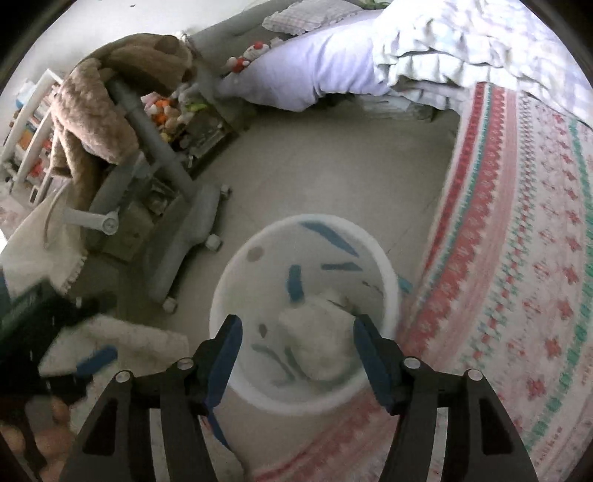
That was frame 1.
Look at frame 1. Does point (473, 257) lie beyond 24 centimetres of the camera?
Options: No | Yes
No
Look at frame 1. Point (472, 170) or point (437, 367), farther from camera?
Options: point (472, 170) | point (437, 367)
point (472, 170)
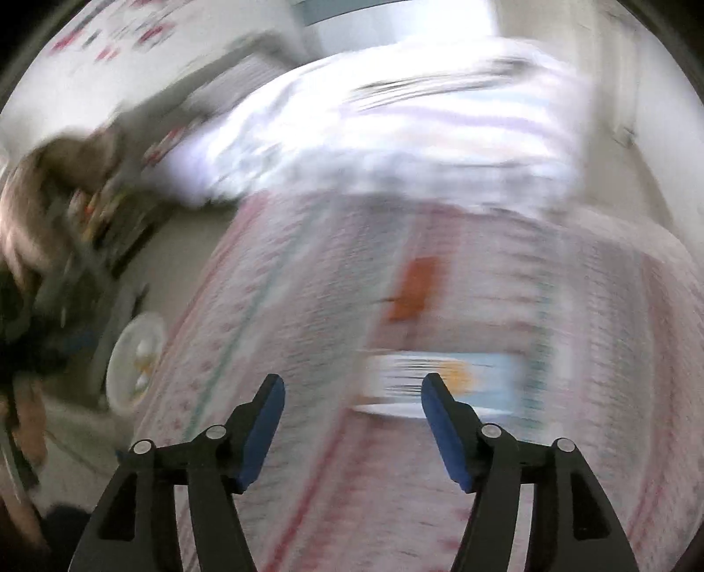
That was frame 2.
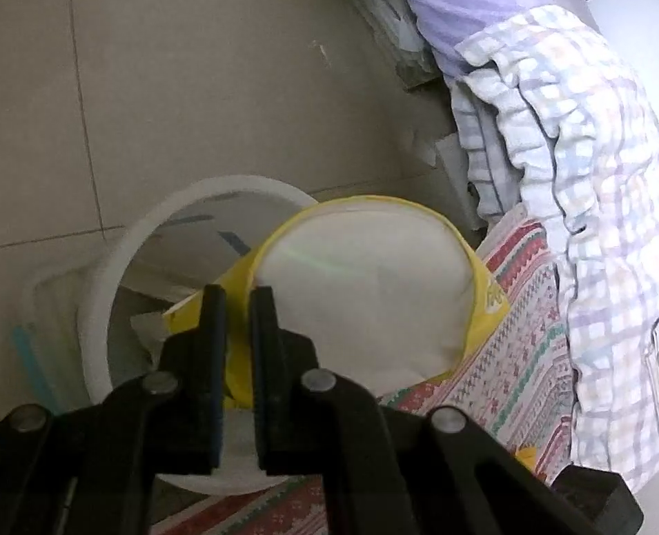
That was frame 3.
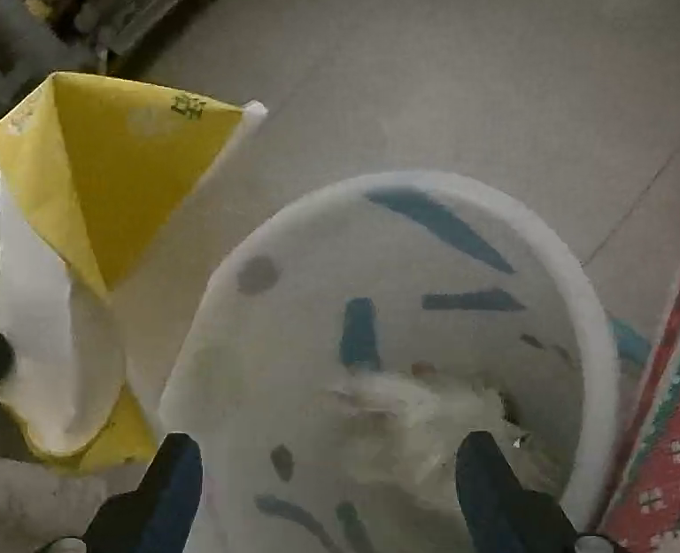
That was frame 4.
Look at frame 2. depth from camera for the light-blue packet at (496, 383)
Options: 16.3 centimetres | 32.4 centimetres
16.3 centimetres
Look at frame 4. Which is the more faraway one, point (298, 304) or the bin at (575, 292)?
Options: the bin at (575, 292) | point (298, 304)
point (298, 304)
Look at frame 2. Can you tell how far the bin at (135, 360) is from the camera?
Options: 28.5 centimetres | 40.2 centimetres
40.2 centimetres
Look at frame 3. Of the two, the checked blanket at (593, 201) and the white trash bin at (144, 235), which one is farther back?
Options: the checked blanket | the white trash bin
the checked blanket
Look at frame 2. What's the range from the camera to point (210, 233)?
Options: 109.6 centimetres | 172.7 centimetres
109.6 centimetres
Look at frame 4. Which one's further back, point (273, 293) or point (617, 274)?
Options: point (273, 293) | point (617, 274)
point (617, 274)
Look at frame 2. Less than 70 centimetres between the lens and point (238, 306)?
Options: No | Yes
Yes
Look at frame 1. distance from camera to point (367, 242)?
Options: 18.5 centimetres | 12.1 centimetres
18.5 centimetres
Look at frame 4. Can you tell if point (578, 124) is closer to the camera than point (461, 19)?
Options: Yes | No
Yes
